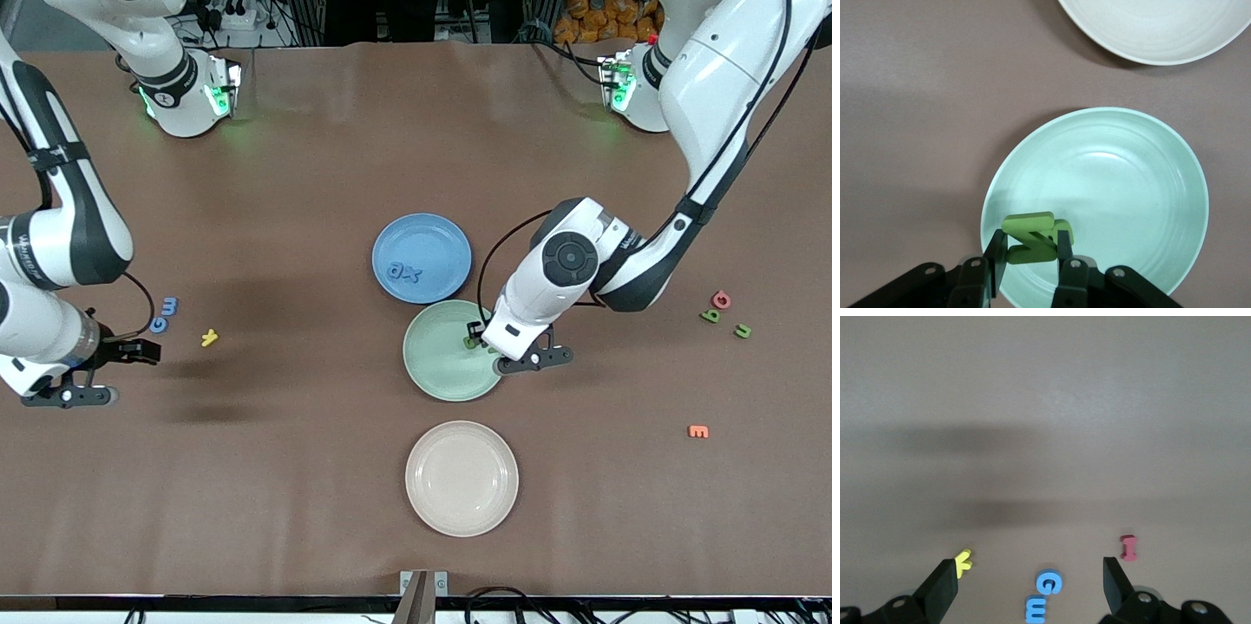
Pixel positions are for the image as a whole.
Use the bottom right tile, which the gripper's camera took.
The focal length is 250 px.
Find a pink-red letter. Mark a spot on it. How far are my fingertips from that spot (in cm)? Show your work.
Where the fingertips would meet: at (1030, 561), depth ≈ 16.4 cm
Pink-red letter: at (1128, 547), depth ≈ 29.8 cm
Ahead = object depth - fingertip depth = 29.8 - 16.4 = 13.4 cm
Right of the fingertips ≈ 10.9 cm
Down from the fingertips ≈ 3.3 cm
Distance = √(ahead² + right² + down²) = √(13.4² + 10.9² + 3.3²) = 17.6 cm
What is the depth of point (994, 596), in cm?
31.0
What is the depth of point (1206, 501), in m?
0.299
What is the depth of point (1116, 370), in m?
0.263
